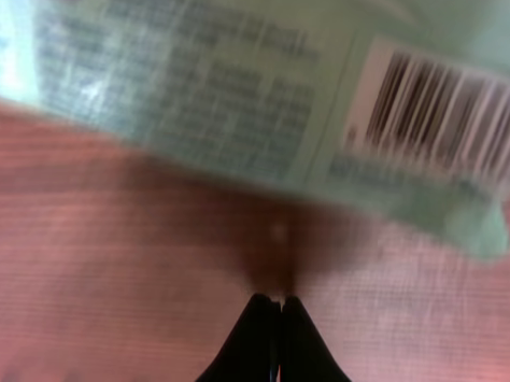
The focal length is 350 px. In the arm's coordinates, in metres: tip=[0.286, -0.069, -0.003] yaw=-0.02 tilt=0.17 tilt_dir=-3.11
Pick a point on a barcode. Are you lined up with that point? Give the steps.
Barcode: pixel (454, 123)
Going straight down, the gripper lands at: (276, 296)
Offset right in the picture ≈ 0.035 m
Offset up in the picture ≈ 0.055 m
Picture right, in the arm's axes = (cos(yaw), sin(yaw)) = (cos(-0.02), sin(-0.02)) = (1.000, -0.020)
Picture up, in the arm's axes = (-sin(yaw), cos(yaw)) = (0.020, 1.000)
Move = offset right * picture right + offset up * picture up = 0.035 * (1.000, -0.020) + 0.055 * (0.020, 1.000) = (0.036, 0.054) m
Target = tip + move = (0.286, -0.069) + (0.036, 0.054) = (0.322, -0.015) m
Length of the move = sqrt(0.036^2 + 0.054^2) = 0.065 m
Lined up (within 0.02 m)? 0.065 >= 0.02, so no
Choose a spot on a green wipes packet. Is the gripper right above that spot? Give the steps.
Green wipes packet: pixel (378, 102)
Going straight down, the gripper lands at: (276, 296)
Offset right in the picture ≈ 0.020 m
Offset up in the picture ≈ 0.057 m
Picture right, in the arm's axes = (cos(yaw), sin(yaw)) = (cos(-0.02), sin(-0.02)) = (1.000, -0.020)
Picture up, in the arm's axes = (-sin(yaw), cos(yaw)) = (0.020, 1.000)
Move = offset right * picture right + offset up * picture up = 0.020 * (1.000, -0.020) + 0.057 * (0.020, 1.000) = (0.021, 0.057) m
Target = tip + move = (0.286, -0.069) + (0.021, 0.057) = (0.307, -0.012) m
Length of the move = sqrt(0.021^2 + 0.057^2) = 0.061 m
Lined up (within 0.02 m)? 0.061 >= 0.02, so no
